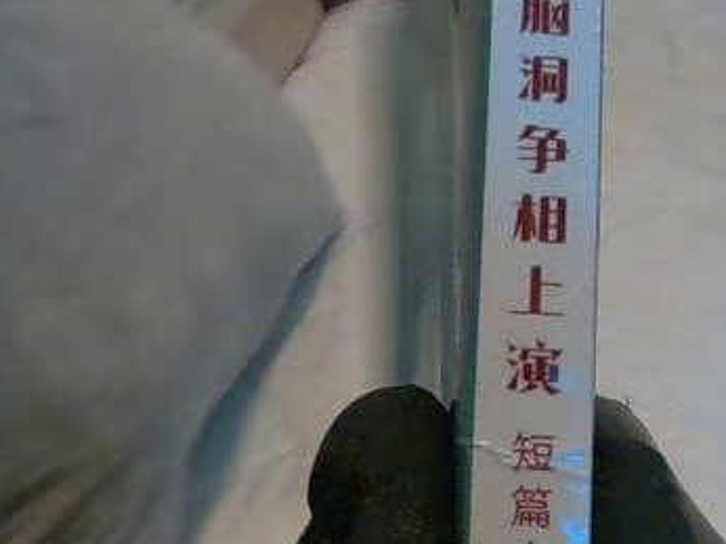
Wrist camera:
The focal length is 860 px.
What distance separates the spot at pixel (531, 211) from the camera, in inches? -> Maybe 2.8 in.
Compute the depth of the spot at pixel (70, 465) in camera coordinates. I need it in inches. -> Estimated at 12.5 in.
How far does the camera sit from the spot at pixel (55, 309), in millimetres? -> About 337 mm from the camera.
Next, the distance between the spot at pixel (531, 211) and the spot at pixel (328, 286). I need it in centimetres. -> I get 50.5 cm.
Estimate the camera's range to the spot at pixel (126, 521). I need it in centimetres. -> That's 34.1 cm.
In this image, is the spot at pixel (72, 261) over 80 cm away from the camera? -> no
